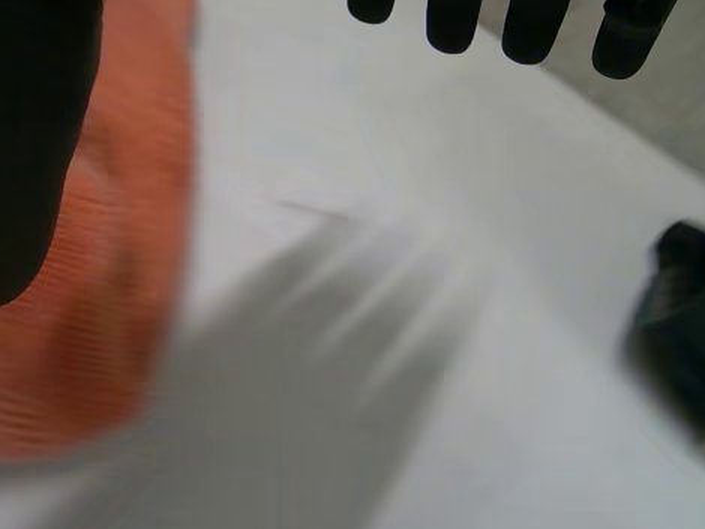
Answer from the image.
Checking: how far is the spot at pixel (375,204) from my camera right now? Round it. Answer: roughly 33 cm
Estimate the distance between the camera and the spot at pixel (138,394). Round it. Answer: roughly 19 cm
Seen from the camera, which is farther off, the spot at pixel (620,285) or the spot at pixel (561,336)? Answer: the spot at pixel (620,285)
In this picture, how far from the camera is the spot at pixel (390,80)? Round it. Answer: roughly 45 cm
Are the camera and the spot at pixel (6,478) more than 10 cm apart? Answer: yes
The spot at pixel (143,9) is how far from the camera? Round it. Answer: roughly 35 cm
Report the point-to-point distance between the spot at pixel (390,80) and the spot at pixel (143,9). Round it. Answer: roughly 19 cm
Let me check the distance from the spot at pixel (375,204) to the spot at pixel (620,285). Round it. Answer: roughly 18 cm
